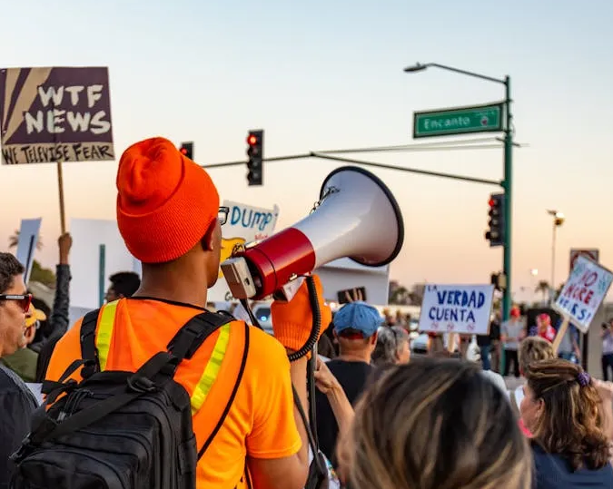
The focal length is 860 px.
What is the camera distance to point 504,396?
132cm

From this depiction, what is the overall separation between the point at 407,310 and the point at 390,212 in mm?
67174

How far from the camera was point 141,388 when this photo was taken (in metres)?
1.73

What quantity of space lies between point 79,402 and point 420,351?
2866 centimetres

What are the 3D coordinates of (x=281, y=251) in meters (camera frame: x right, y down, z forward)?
(-0.07, 0.02, 2.37)

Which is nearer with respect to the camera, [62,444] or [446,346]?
[62,444]

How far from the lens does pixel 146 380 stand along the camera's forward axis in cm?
172

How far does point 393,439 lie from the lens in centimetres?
124

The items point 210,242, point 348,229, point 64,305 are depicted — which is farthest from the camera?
point 64,305

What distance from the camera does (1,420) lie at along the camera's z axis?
97.3 inches

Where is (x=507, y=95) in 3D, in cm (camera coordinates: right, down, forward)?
(476, -353, 2051)

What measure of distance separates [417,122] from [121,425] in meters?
18.1

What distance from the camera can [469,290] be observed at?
11.2m

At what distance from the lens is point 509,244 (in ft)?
68.4

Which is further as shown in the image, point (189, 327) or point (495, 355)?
point (495, 355)

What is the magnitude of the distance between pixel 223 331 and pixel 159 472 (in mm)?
345

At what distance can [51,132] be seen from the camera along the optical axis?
18.3 feet

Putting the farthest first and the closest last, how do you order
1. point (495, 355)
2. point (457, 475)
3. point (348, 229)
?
point (495, 355) → point (348, 229) → point (457, 475)

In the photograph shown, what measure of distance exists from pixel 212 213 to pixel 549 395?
5.27 ft

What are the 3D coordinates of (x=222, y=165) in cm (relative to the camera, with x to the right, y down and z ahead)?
(-222, -207, 2246)

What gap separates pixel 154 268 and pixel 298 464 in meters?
0.58

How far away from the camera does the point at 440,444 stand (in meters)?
1.23

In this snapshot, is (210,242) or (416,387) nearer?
(416,387)
